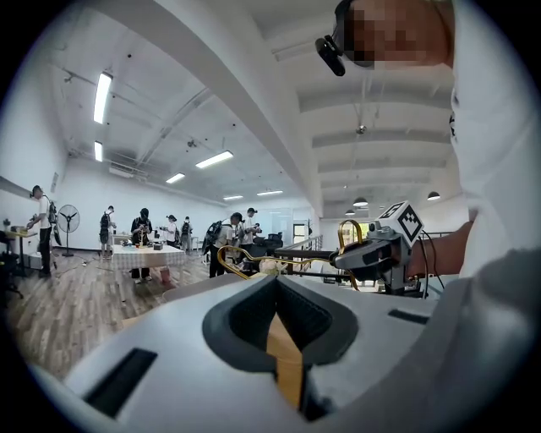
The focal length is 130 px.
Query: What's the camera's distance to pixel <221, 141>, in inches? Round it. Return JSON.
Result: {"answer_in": 127}
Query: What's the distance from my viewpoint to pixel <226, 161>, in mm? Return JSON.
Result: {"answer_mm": 4251}
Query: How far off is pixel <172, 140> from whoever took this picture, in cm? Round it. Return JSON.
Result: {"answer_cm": 283}
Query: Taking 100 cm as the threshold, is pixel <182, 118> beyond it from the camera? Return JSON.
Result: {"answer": true}
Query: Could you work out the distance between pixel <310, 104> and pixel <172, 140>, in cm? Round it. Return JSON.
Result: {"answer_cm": 371}
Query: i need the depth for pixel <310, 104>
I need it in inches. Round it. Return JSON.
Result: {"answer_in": 78}
